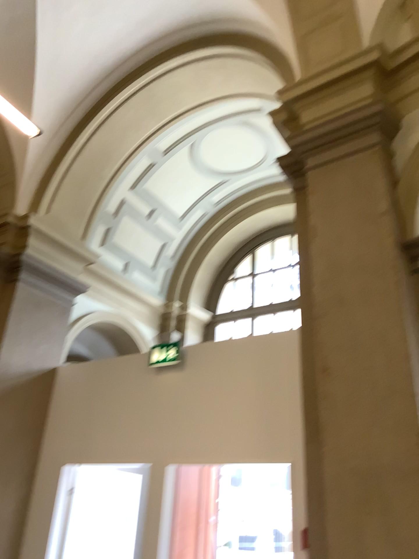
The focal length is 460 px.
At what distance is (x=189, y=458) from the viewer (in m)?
4.16

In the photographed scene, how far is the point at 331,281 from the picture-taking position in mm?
3010

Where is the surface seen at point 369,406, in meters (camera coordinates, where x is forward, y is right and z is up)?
(2.54, 0.87, -0.70)

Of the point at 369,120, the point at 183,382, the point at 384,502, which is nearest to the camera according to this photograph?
the point at 384,502

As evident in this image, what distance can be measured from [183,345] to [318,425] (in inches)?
85.5

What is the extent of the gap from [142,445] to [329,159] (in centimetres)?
313

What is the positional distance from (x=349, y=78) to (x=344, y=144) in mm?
634

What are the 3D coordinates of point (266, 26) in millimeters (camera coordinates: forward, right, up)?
(4230, 509, 2292)

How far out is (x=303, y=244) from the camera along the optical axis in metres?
3.46

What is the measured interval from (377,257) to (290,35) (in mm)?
2405

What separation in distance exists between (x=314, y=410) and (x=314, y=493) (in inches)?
18.5

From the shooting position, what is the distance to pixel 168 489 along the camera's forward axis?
4.19m

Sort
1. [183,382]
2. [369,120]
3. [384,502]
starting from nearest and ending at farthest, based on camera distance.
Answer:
[384,502] < [369,120] < [183,382]

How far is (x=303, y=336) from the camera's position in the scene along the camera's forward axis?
3.18 metres

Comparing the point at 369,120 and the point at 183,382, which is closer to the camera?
the point at 369,120

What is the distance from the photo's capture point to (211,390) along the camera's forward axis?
170 inches

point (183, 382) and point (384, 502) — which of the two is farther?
point (183, 382)

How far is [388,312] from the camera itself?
2.69 metres

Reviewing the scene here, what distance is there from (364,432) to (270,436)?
146 cm

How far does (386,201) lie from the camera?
303 cm

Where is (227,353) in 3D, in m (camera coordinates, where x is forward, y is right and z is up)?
(4.40, 0.16, -0.72)

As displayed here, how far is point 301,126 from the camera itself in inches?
143
